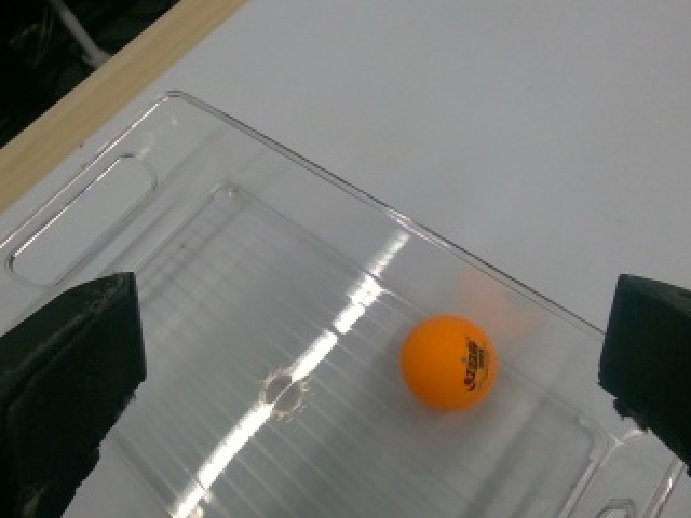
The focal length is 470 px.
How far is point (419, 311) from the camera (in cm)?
23.8
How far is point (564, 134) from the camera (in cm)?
27.0
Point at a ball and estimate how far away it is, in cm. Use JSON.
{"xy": [450, 361], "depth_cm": 18.2}
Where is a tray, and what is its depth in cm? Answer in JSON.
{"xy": [305, 171], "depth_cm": 29.4}
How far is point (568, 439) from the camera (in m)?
0.200
